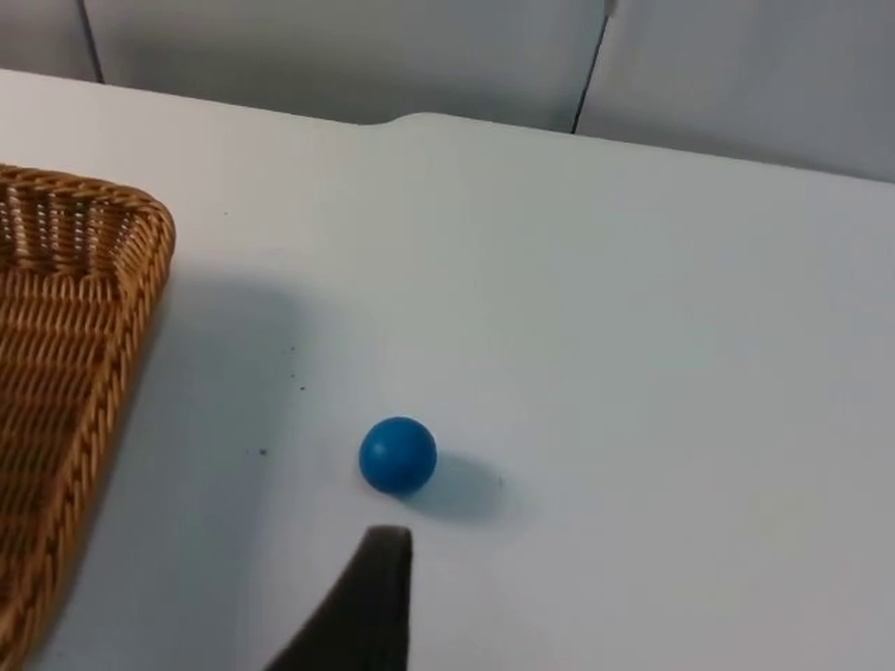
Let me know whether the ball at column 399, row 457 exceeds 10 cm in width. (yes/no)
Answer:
no
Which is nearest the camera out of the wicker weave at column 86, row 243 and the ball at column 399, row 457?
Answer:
the ball
